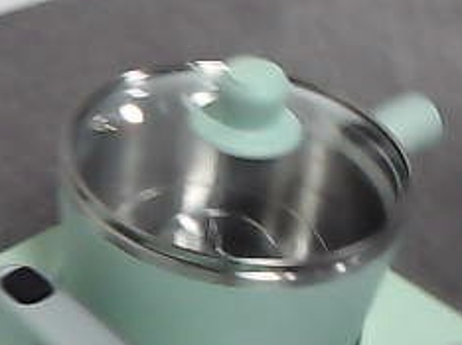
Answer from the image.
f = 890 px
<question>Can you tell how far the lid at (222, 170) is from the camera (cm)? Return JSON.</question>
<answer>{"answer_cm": 46.9}</answer>
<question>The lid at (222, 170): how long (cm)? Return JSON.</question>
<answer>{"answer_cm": 15.9}</answer>
